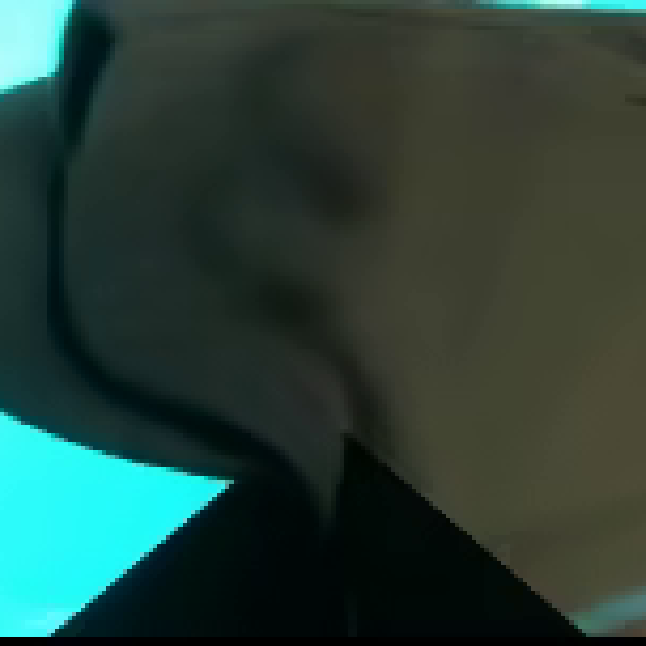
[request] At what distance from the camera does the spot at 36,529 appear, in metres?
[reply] Close to 0.192 metres.
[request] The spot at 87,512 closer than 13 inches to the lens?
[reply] yes
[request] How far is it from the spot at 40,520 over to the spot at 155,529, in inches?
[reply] I get 1.0 inches.
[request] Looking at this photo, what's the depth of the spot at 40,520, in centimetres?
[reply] That's 19.2 centimetres.
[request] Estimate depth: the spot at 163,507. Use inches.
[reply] About 8.1 inches from the camera.
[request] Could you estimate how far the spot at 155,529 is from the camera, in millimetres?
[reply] About 206 millimetres.
